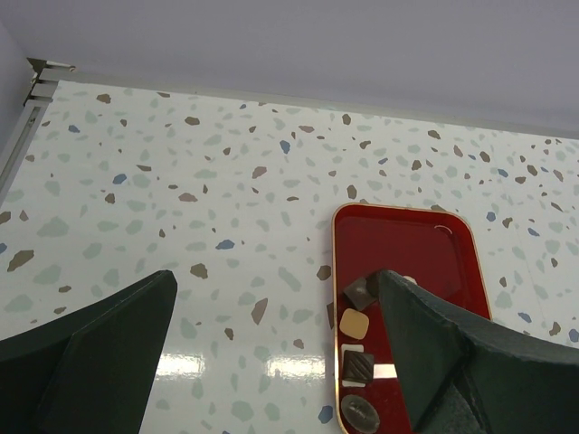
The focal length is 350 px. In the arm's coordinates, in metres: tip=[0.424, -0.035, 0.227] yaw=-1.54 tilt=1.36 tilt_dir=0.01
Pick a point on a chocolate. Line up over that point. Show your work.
Chocolate: at (356, 368)
Going straight down, the gripper lands at: (256, 357)
Gap right in the image ≈ 0.088 m
Gap up in the image ≈ -0.013 m
Image right, in the arm's axes = (cos(yaw), sin(yaw)) = (cos(-1.54), sin(-1.54)) = (0.031, -1.000)
Image up, in the arm's axes = (-sin(yaw), cos(yaw)) = (1.000, 0.031)
Move = gap right × image right + gap up × image up = 0.088 × (0.031, -1.000) + (-0.013) × (1.000, 0.031) = (-0.010, -0.088) m
Target = tip + move = (0.424, -0.035) + (-0.010, -0.088) = (0.414, -0.123) m
Length of the move = √((-0.010)² + (-0.088)²) = 0.089 m
Lined up before the move (within 0.02 m)? 0.089 ≥ 0.02, so no
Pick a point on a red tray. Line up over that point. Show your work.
Red tray: at (427, 246)
Going straight down, the gripper lands at: (256, 357)
Gap right in the image ≈ 0.194 m
Gap up in the image ≈ 0.126 m
Image right, in the arm's axes = (cos(yaw), sin(yaw)) = (cos(-1.54), sin(-1.54)) = (0.031, -1.000)
Image up, in the arm's axes = (-sin(yaw), cos(yaw)) = (1.000, 0.031)
Move = gap right × image right + gap up × image up = 0.194 × (0.031, -1.000) + 0.126 × (1.000, 0.031) = (0.132, -0.190) m
Target = tip + move = (0.424, -0.035) + (0.132, -0.190) = (0.556, -0.225) m
Length of the move = √(0.132² + (-0.190)²) = 0.231 m
Lined up before the move (within 0.02 m)? 0.231 ≥ 0.02, so no
